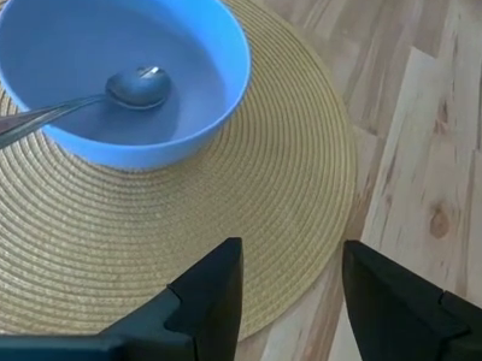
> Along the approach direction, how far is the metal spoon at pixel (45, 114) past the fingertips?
0.104m
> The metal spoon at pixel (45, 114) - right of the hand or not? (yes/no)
no
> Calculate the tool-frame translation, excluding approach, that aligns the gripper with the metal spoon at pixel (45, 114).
0.123m left, 0.025m up
